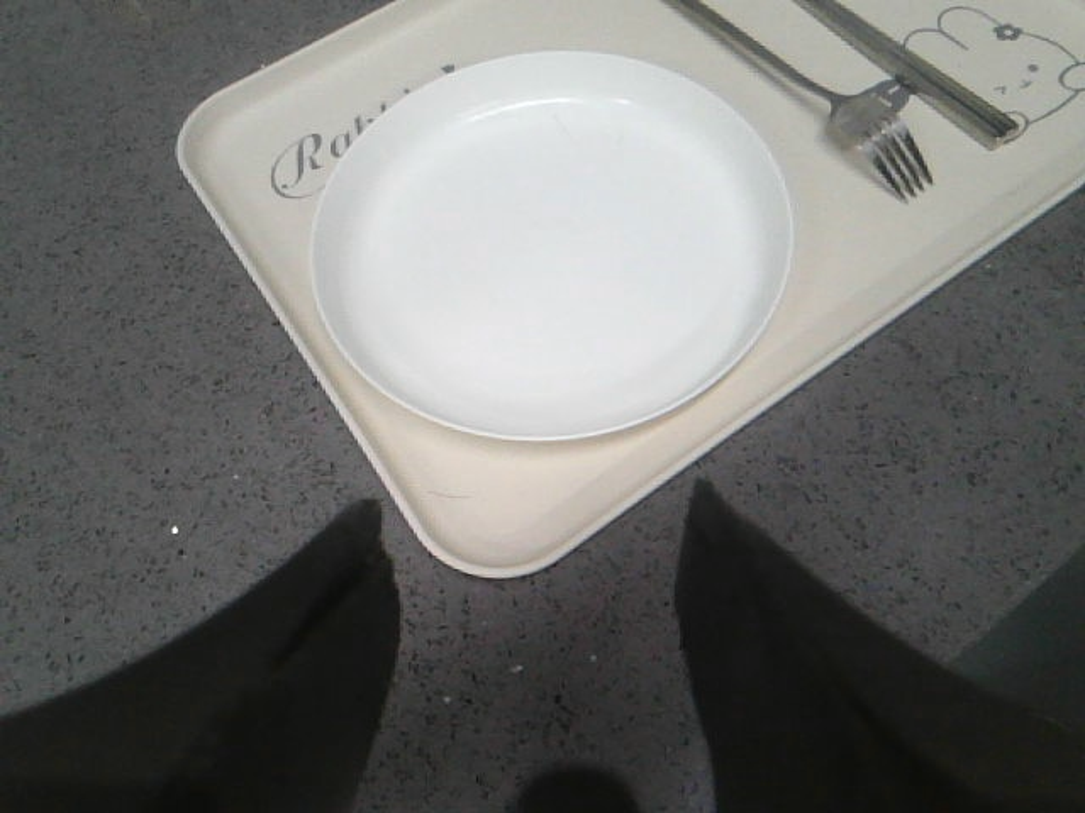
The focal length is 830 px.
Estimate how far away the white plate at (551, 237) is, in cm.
32.1
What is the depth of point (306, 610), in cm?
8.5
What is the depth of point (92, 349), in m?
0.34
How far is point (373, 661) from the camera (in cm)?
10.3
